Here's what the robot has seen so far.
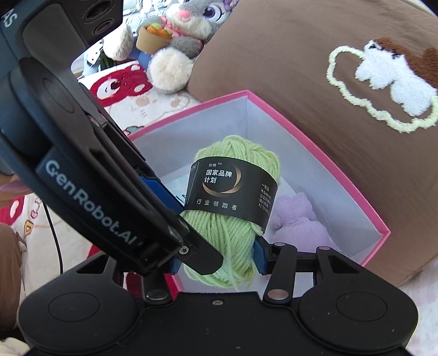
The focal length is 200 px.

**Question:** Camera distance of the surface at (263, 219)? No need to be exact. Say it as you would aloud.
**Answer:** Thirteen centimetres

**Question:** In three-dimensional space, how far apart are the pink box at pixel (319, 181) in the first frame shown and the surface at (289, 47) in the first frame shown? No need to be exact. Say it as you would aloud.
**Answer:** Twenty centimetres

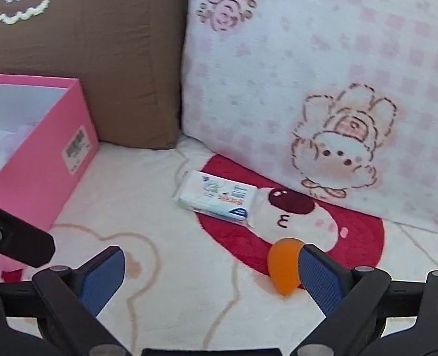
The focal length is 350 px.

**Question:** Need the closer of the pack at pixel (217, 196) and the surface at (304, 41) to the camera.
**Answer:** The surface at (304, 41)

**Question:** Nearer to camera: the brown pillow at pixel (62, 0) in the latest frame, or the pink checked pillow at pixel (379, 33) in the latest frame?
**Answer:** The pink checked pillow

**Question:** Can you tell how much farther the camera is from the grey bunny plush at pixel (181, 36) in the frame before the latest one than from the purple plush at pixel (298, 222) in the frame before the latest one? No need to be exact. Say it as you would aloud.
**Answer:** Eighteen centimetres

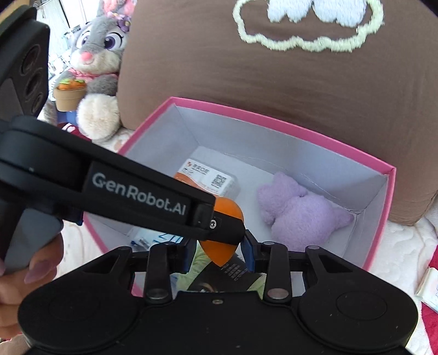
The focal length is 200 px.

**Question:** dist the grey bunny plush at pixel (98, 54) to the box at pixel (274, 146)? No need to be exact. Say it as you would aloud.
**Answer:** Forty-six centimetres

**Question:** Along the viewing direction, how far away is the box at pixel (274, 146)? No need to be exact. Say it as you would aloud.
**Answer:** Twenty-two centimetres

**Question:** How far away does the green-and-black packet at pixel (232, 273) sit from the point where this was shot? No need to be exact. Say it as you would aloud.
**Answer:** Seventeen centimetres

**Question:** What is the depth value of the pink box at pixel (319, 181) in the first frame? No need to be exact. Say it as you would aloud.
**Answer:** Twenty-four centimetres

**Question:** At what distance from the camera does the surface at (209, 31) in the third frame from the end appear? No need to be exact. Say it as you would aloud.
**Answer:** Forty-two centimetres

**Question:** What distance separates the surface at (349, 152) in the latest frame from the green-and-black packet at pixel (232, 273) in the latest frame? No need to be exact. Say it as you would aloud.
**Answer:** Fifteen centimetres

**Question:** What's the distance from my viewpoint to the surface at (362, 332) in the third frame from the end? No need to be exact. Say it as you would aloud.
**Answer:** Three centimetres

